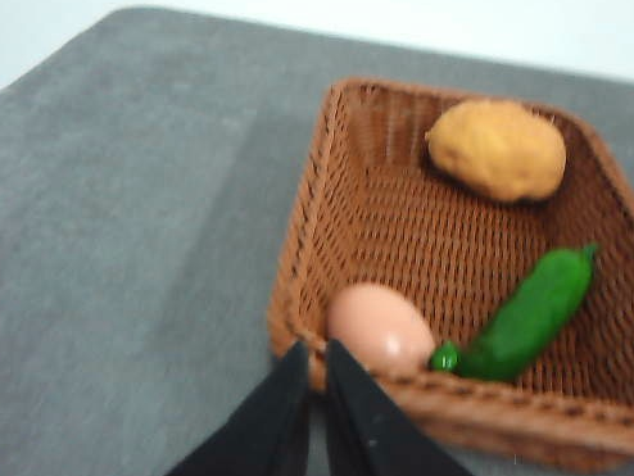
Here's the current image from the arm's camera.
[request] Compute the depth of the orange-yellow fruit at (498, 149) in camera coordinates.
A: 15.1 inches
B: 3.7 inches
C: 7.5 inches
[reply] A
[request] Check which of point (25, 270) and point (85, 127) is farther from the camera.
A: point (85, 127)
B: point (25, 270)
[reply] A
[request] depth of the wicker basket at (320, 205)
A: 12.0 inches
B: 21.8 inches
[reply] A
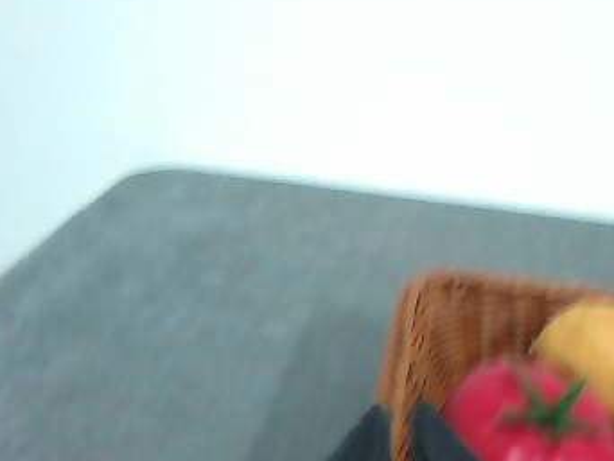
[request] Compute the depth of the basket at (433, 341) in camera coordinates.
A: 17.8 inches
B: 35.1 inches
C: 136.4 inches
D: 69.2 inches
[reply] A
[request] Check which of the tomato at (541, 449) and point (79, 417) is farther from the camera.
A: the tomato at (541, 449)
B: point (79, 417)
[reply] B
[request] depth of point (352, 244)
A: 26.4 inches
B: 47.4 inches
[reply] A
